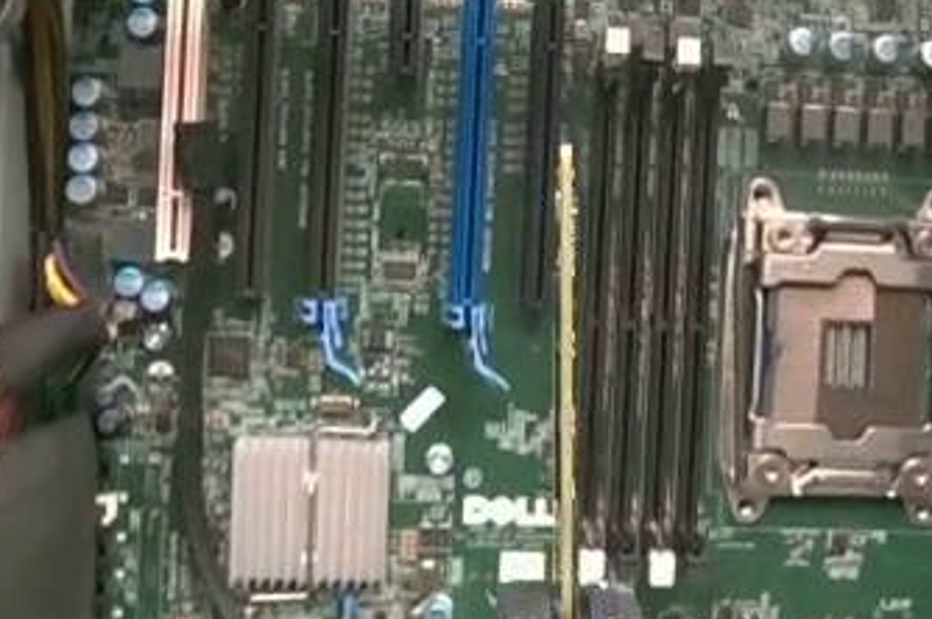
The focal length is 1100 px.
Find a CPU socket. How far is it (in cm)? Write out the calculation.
Pixel: (844, 308)
Edge pixels: (838, 495), (847, 219)
Span in pixels = sqrt((847 - 838)**2 + (495 - 219)**2) = 276 px
True span ~ 8.3 cm
Distance = focal length * true span / span in pixels = 1100 * 8.3 / 276 = 33.1 cm
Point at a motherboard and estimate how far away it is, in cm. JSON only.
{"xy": [782, 71], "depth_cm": 33.2}
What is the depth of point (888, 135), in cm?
32.9
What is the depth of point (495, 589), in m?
0.325
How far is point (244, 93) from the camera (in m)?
0.309
